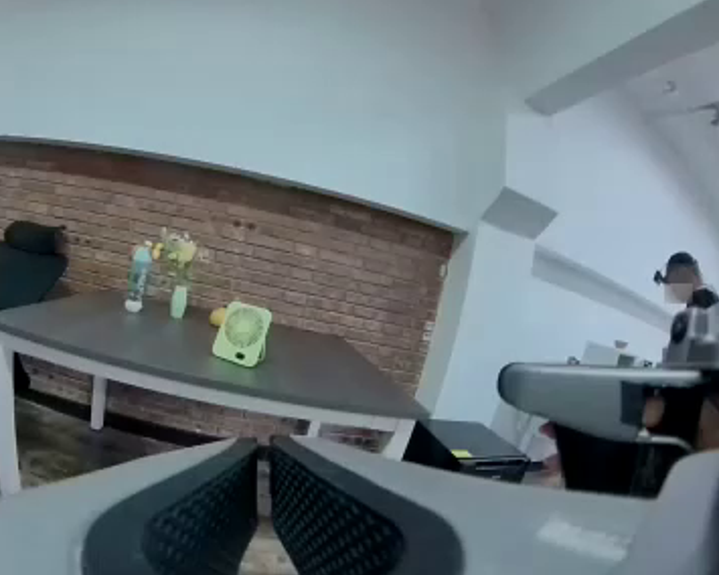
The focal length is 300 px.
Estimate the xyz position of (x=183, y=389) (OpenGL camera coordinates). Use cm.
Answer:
(-39.7, -24.5, -60.7)

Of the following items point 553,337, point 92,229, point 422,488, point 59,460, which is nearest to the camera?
point 422,488

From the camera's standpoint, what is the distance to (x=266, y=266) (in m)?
1.430

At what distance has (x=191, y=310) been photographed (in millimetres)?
1208

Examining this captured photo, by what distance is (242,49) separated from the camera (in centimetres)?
117.8

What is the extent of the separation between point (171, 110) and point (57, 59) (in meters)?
0.779

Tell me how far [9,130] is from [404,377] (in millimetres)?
2544

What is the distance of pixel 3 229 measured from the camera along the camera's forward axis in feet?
2.974

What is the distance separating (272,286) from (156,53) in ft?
4.317

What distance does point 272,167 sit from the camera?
50.21 inches

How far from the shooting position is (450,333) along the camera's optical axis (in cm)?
162.7

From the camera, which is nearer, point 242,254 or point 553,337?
point 242,254

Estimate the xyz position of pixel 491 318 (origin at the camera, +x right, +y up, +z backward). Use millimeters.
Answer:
(705, -163, -1654)

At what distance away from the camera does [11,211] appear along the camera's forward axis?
92.1cm

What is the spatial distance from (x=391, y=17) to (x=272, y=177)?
1.185 m

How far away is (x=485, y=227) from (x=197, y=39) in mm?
1727

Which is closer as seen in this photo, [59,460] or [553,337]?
[59,460]

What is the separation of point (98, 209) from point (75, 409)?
112.0cm

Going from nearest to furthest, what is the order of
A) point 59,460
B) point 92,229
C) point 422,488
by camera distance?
point 422,488
point 59,460
point 92,229

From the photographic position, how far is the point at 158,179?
3.996ft

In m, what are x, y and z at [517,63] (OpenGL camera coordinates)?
(0.998, 1.273, -1.566)

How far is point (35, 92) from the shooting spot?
2.667 feet

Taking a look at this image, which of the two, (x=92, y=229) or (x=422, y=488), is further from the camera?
(x=92, y=229)
